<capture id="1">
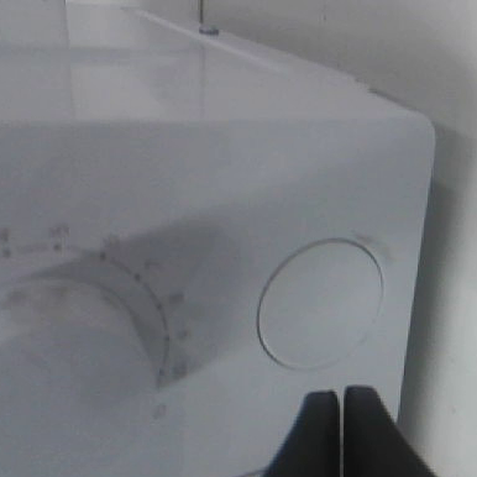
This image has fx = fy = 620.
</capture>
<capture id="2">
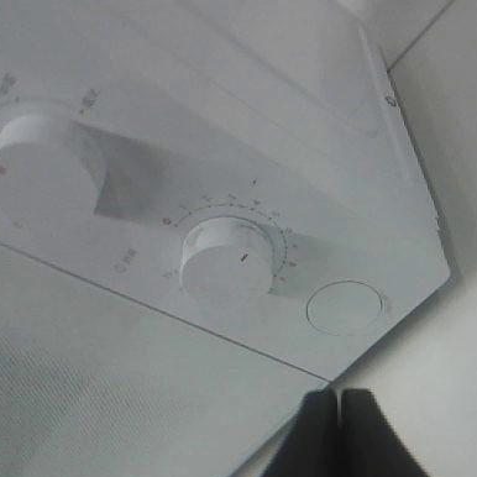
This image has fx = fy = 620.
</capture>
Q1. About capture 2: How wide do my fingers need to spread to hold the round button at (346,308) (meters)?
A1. ~0.037 metres

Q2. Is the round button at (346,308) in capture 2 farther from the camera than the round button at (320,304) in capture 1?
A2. Yes

